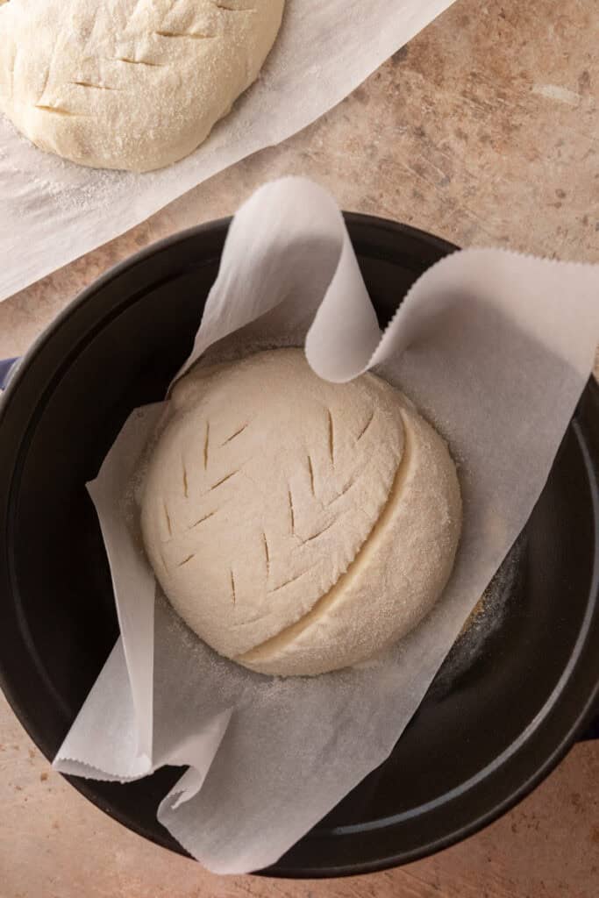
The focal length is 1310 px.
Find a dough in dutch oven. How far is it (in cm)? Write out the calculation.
Location: (298, 514)
Edge pixels: (174, 393), (414, 624)
Size in the image = √((414 - 174)² + (624 - 393)²) = 333 px
Actual size ≈ 14.2 cm
Depth = focal length · actual size / size in the image = 1310 · 14.2 / 333 = 55.9 cm
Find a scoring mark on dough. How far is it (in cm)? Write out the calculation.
Location: (185, 35)
Edge pixels: (153, 32), (216, 36)
Size in the image = √((216 - 153)² + (36 - 32)²) = 63 px
Actual size ≈ 3.3 cm
Depth = focal length · actual size / size in the image = 1310 · 3.3 / 63 = 68.6 cm
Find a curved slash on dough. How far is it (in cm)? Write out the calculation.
Location: (345, 576)
Edge pixels: (250, 665), (410, 437)
Size in the image = √((410 - 250)² + (665 - 437)²) = 279 px
Actual size ≈ 11.9 cm
Depth = focal length · actual size / size in the image = 1310 · 11.9 / 279 = 55.9 cm
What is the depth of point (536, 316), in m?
0.522
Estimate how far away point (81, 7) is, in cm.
68.1
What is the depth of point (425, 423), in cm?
58.6
